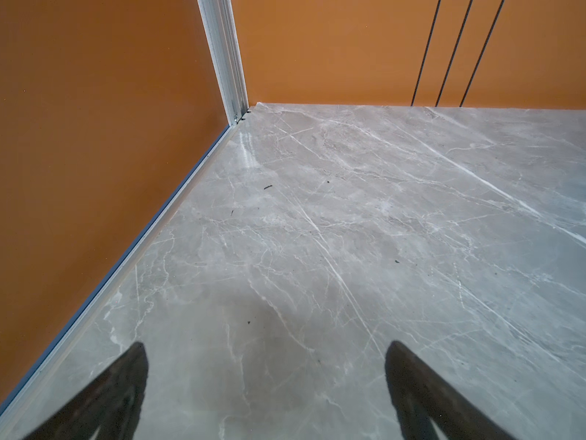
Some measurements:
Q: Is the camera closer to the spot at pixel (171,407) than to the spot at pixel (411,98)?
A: yes
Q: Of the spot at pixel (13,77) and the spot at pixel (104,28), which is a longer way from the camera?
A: the spot at pixel (104,28)
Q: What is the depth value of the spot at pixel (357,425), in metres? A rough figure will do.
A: approximately 0.17 meters
